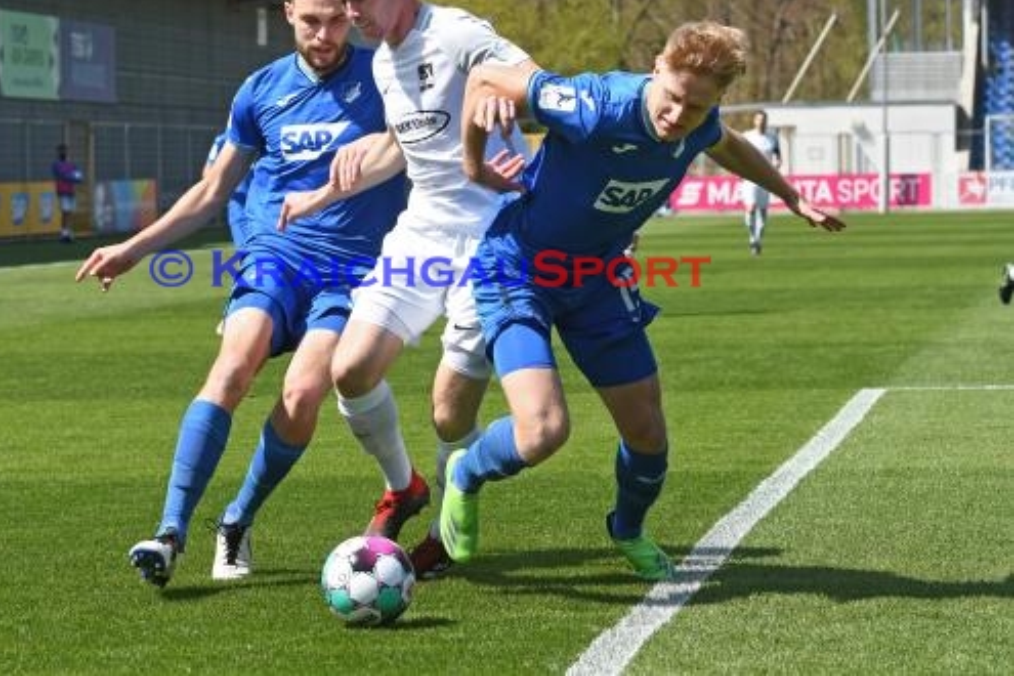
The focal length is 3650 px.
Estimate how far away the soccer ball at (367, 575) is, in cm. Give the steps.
Endpoints: (320, 580), (415, 580)
True size ≈ 28.0 cm
Size in pixels = 415 - 320 = 95 px
Depth = focal length × true size / size in pixels = 3650 × 28.0 / 95 = 1075.8 cm
